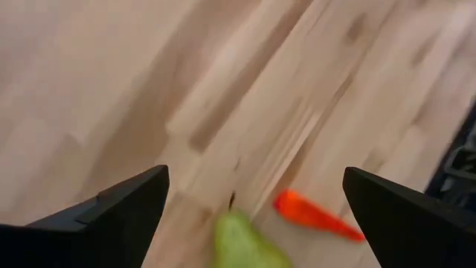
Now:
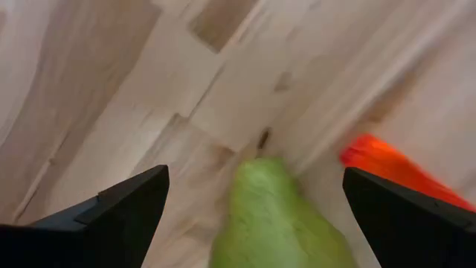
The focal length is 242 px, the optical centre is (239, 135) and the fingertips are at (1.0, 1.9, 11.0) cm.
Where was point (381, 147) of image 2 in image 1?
[295, 196]
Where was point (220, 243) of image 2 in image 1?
out of view
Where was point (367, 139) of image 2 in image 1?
[287, 192]
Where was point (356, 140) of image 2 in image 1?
[281, 194]
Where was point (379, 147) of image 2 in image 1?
[294, 196]
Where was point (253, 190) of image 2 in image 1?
[230, 232]
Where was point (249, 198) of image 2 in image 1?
[229, 238]
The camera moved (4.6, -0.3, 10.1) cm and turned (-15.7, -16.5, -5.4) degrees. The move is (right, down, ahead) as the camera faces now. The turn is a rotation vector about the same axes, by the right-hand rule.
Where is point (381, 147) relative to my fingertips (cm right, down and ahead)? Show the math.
In image 1: (295, 196)
Lens distortion: small, but there's too little parallax to triangulate reliably
Depth by eye ~ 15.4 cm
Right of the camera ~ 9.2 cm
Down from the camera ~ 0.7 cm
From the fingertips = (right, down, depth) - fingertips = (9.2, 0.7, 15.4) - (1.0, 1.9, 11.0) = (8.2, -1.2, 4.4) cm
Would the fingertips close on that exact spot? no
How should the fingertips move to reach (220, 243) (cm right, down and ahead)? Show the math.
In image 1: out of view, so can't triangulate
Depth by eye ~ 17.9 cm
Right of the camera = (x - centre x) * depth / focal length = (220 - 239) * 17.9 / 242 = -1.4 cm
Down from the camera = (y - centre y) * depth / focal length = (243 - 135) * 17.9 / 242 = 8.0 cm
From the fingertips = (right, down, depth) - fingertips = (-1.4, 8.0, 17.9) - (1.0, 1.9, 11.0) = (-2.4, 6.1, 6.9) cm
Would the fingertips close on that exact spot? no
